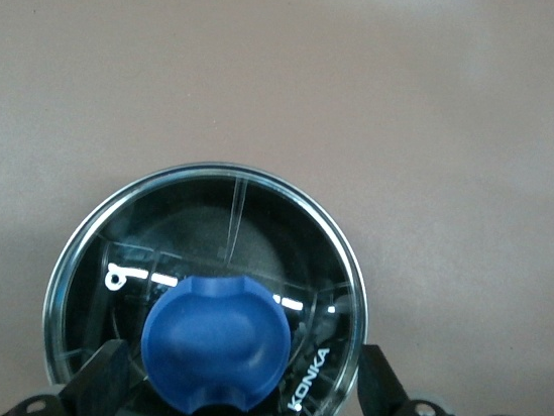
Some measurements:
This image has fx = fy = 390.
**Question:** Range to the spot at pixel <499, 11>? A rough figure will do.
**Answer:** 36 cm.

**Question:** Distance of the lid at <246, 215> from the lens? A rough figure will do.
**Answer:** 29 cm.

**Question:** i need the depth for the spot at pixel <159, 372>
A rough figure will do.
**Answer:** 16 cm.

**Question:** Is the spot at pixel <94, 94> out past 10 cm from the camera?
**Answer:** Yes.

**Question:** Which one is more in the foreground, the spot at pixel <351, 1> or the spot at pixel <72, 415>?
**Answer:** The spot at pixel <72, 415>.

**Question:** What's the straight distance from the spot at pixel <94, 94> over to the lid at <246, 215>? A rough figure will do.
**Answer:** 15 cm.

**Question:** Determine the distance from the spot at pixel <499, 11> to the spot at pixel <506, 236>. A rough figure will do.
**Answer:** 20 cm.

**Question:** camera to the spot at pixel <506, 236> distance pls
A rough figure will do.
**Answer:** 34 cm.

